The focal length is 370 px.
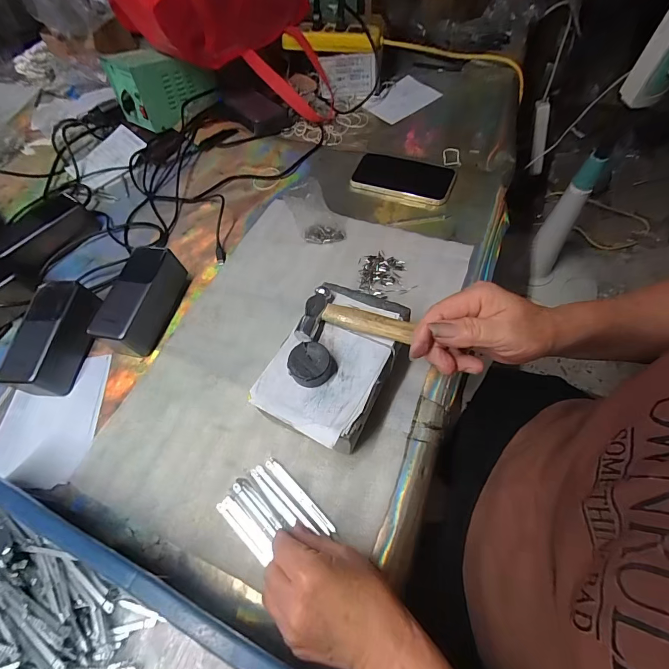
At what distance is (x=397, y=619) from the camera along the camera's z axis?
241 millimetres

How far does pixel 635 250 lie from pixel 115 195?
127.8 centimetres

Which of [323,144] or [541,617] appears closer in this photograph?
[541,617]

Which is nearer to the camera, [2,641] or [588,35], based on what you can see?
[2,641]

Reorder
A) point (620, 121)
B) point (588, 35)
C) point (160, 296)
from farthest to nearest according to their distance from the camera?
point (620, 121) > point (588, 35) > point (160, 296)

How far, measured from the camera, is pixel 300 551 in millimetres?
256

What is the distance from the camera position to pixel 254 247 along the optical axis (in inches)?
20.29

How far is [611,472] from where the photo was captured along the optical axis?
0.24m

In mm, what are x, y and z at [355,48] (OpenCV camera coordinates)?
(36, -488, 625)

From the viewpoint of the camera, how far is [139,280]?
0.44m

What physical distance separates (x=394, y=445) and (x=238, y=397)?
6.83 inches

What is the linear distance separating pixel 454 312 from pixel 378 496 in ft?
0.62

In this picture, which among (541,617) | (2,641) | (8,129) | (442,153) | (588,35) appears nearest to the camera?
(541,617)

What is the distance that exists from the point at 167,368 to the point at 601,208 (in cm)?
129.8

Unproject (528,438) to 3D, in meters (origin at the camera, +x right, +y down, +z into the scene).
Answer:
(0.194, 0.104, 0.366)

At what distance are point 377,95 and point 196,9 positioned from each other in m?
0.32

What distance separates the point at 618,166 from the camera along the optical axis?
118.9cm

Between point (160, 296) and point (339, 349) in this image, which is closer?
point (339, 349)

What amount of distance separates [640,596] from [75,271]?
0.65 m

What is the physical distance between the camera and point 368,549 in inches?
12.72

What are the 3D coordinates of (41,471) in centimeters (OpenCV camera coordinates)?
(-30.1, 14.1, 37.6)

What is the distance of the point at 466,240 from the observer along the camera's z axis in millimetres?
487

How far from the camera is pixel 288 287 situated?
0.47 meters
